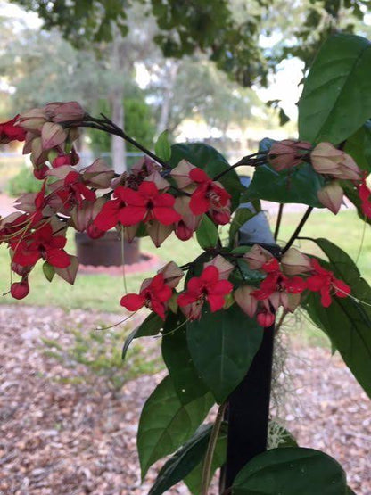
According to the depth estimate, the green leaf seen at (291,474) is 47 centimeters from the camera.
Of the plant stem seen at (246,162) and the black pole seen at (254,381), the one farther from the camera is the black pole.
